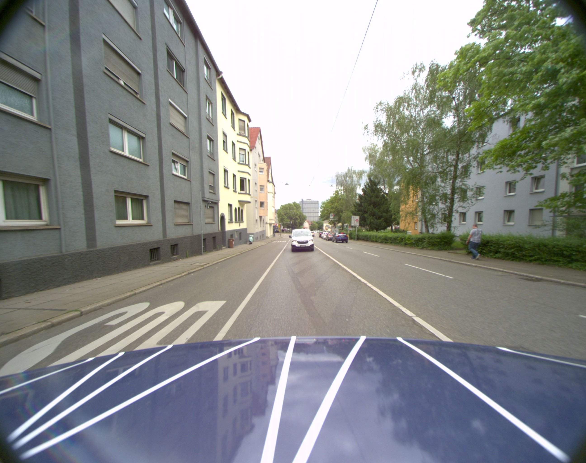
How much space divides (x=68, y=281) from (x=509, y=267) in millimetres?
15996

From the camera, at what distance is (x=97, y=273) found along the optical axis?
6.66m

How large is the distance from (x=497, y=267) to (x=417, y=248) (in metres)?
8.75

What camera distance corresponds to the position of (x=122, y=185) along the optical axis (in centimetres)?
777

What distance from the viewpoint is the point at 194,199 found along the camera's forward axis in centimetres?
1312

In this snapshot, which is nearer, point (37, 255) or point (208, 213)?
point (37, 255)

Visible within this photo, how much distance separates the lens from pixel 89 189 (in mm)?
6496

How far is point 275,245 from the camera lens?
25.6 metres

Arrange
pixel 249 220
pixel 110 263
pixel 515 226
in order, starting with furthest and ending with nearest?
pixel 249 220 > pixel 515 226 > pixel 110 263

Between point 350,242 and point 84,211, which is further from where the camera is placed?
point 350,242

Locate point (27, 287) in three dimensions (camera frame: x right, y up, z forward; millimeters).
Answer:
(-6380, -1271, 4926)

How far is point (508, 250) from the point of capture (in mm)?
10115

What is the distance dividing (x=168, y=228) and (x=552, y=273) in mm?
16414

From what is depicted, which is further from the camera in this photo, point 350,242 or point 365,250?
point 350,242

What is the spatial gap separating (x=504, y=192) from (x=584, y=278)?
17128 millimetres

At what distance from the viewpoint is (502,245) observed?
10.3m

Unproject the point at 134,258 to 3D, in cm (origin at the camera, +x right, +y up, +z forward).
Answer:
(-634, -98, 818)

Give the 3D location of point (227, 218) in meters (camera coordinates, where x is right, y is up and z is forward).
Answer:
(-6.32, 1.40, 19.52)

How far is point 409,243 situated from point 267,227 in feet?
114

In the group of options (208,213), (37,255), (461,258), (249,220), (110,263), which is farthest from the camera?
(249,220)

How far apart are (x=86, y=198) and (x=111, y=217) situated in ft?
3.29

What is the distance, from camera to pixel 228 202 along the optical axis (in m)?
19.7

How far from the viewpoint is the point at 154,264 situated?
9.48 meters
